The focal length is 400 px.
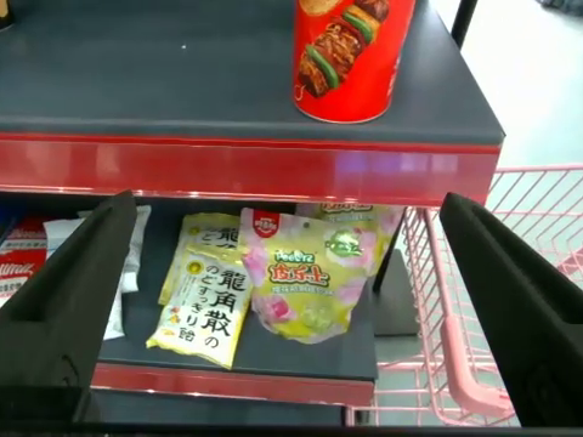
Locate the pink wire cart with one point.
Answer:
[463,369]

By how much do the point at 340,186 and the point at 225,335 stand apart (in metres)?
0.396

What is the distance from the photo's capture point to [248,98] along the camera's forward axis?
27.1 cm

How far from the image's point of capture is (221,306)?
23.73 inches

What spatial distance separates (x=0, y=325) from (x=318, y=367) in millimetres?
548

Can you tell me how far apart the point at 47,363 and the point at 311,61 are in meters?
0.209

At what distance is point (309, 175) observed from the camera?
255 mm

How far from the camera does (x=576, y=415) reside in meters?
0.076

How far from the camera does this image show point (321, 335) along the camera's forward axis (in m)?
0.585

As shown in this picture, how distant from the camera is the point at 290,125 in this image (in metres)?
0.250

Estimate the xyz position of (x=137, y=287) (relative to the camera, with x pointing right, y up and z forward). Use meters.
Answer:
(-0.257, -0.115, 0.642)

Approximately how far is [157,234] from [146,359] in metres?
0.236

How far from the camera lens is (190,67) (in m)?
0.304

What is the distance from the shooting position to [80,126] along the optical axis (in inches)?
9.69

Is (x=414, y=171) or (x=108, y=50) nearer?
(x=414, y=171)

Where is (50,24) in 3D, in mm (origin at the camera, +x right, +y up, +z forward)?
(-234, 188, 365)

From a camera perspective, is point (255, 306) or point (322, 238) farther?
point (255, 306)

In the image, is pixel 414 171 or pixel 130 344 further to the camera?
pixel 130 344
